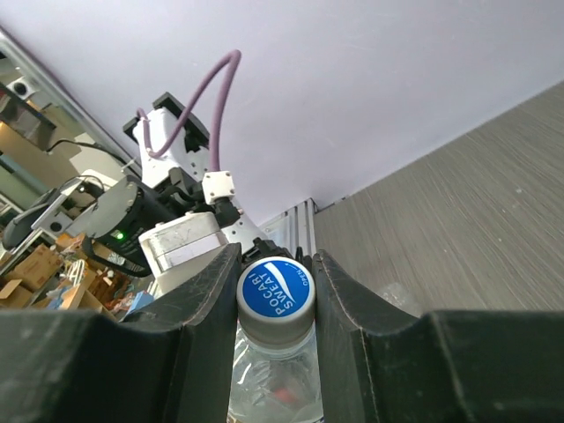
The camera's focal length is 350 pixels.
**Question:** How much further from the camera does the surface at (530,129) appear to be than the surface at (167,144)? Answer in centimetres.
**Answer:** Seen from the camera, the surface at (530,129) lies further off than the surface at (167,144) by about 15.6 cm.

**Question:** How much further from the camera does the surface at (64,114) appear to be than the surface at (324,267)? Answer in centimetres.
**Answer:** Seen from the camera, the surface at (64,114) lies further off than the surface at (324,267) by about 62.6 cm.

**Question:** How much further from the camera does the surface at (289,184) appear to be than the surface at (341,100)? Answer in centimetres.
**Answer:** Seen from the camera, the surface at (289,184) lies further off than the surface at (341,100) by about 11.9 cm.

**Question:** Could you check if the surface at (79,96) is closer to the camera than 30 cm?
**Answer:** no

